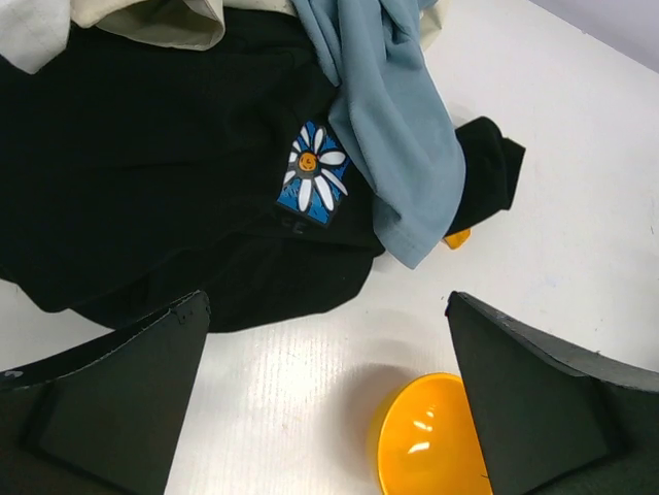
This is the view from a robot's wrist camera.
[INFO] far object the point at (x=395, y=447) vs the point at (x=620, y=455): point at (x=395, y=447)
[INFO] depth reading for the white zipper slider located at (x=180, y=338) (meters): white zipper slider not visible
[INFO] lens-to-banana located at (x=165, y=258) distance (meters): no banana in this image
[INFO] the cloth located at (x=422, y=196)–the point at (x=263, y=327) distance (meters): 0.162
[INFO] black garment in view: 1
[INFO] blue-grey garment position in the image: (x=396, y=135)
